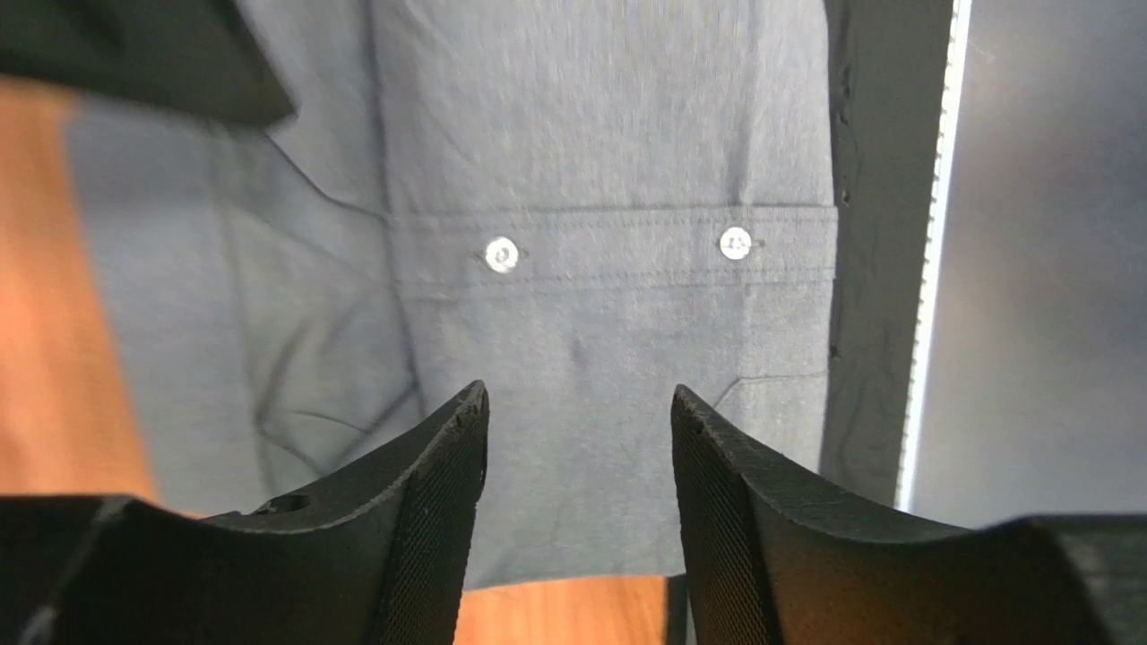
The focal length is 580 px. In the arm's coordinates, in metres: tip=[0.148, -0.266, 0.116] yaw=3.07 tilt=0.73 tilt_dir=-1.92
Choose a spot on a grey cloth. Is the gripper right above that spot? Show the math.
Grey cloth: pixel (599, 131)
Going straight down, the gripper lands at: (533, 341)
Error right in the image ≈ 0.022 m
Error up in the image ≈ 0.078 m
Image right, in the arm's axes = (cos(yaw), sin(yaw)) = (cos(3.07), sin(3.07)) = (-0.997, 0.072)
Image up, in the arm's axes = (-sin(yaw), cos(yaw)) = (-0.072, -0.997)
Move = error right × image right + error up × image up = 0.022 × (-0.997, 0.072) + 0.078 × (-0.072, -0.997) = (-0.028, -0.076) m
Target = tip + move = (0.148, -0.266) + (-0.028, -0.076) = (0.120, -0.342) m
Length of the move = √((-0.028)² + (-0.076)²) = 0.081 m
Lined up (within 0.02 m)? 0.081 ≥ 0.02, so no
